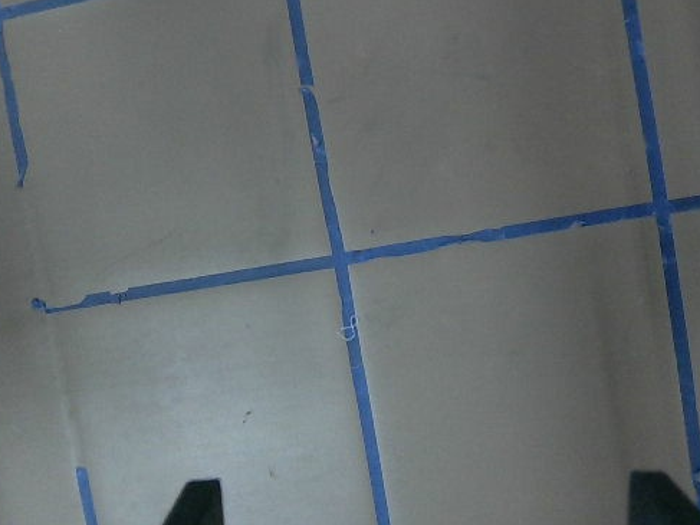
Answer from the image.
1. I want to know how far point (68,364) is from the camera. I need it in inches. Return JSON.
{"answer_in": 22.0}
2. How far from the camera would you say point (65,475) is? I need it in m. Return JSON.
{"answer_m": 0.570}
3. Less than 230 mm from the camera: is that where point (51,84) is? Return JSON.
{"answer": false}
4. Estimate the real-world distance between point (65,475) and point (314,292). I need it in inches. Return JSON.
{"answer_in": 10.5}
